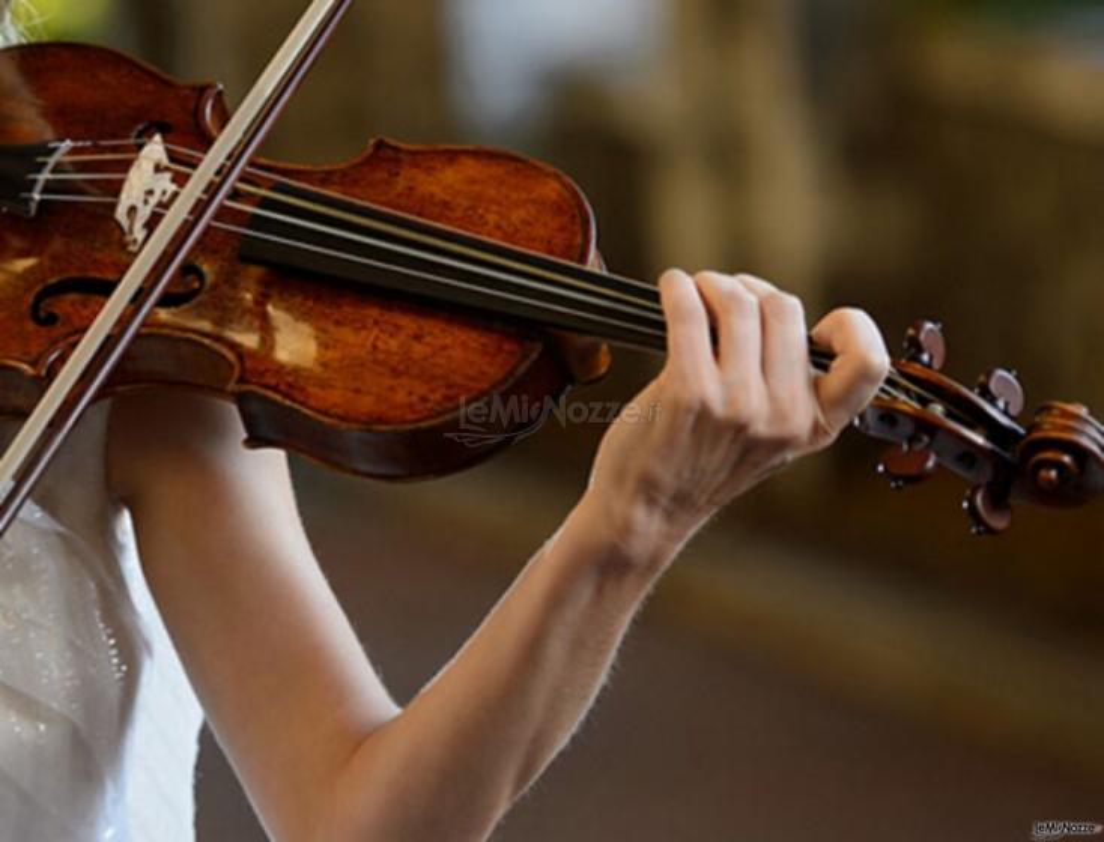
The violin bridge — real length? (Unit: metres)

0.042 metres

